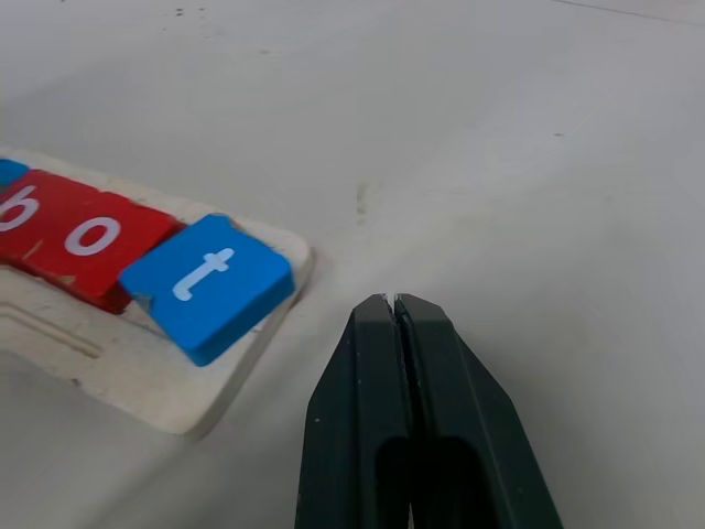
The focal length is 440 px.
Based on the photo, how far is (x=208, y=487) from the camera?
82 mm

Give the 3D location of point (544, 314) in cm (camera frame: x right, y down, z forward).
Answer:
(4.6, 1.2, 10.0)

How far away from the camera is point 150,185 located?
0.143 m

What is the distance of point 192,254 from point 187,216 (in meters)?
0.023

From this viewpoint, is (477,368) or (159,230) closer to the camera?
(477,368)

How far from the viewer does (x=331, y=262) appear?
0.114 meters

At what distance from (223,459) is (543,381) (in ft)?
0.221

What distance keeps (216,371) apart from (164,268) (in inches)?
1.15

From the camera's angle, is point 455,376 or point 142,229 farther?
point 142,229

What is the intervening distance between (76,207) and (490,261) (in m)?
0.117

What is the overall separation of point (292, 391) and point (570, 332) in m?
0.063

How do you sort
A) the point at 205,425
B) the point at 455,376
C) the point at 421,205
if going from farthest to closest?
the point at 421,205 > the point at 205,425 > the point at 455,376

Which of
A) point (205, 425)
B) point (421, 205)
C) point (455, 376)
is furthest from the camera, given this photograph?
point (421, 205)

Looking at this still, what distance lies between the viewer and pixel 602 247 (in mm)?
110

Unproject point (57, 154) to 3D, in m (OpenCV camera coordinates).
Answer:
(-0.107, -0.040, 0.159)

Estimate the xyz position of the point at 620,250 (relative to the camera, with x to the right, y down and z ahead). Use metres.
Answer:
(0.069, -0.003, 0.109)

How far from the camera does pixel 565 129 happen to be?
0.139 meters

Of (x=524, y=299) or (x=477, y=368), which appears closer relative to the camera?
(x=477, y=368)

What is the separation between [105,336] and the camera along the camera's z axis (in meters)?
0.102

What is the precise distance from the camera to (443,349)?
2.82 inches

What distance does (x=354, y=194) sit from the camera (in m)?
0.130

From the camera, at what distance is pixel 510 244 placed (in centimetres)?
11.4
